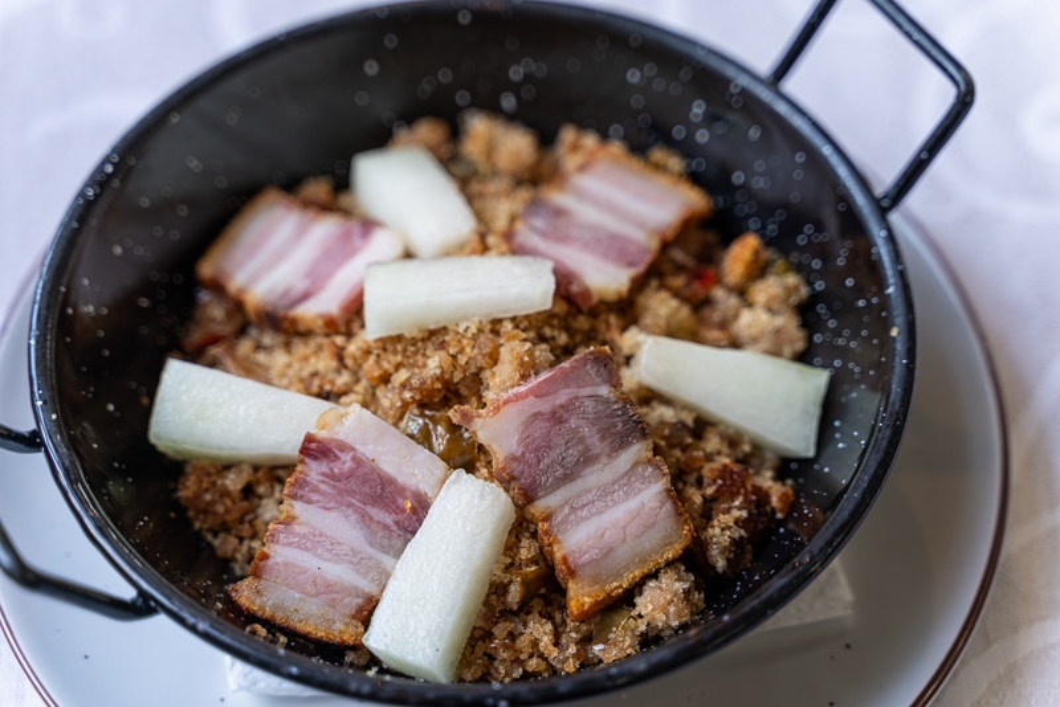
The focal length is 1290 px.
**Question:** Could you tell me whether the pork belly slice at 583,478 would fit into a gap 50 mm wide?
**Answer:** yes

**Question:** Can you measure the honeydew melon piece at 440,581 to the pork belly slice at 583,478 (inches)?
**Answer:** 1.5 in

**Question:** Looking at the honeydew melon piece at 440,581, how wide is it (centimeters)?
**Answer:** 1.9 cm

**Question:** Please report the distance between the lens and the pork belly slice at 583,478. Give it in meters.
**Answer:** 0.270 m

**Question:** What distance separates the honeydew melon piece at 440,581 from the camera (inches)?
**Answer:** 10.2 in

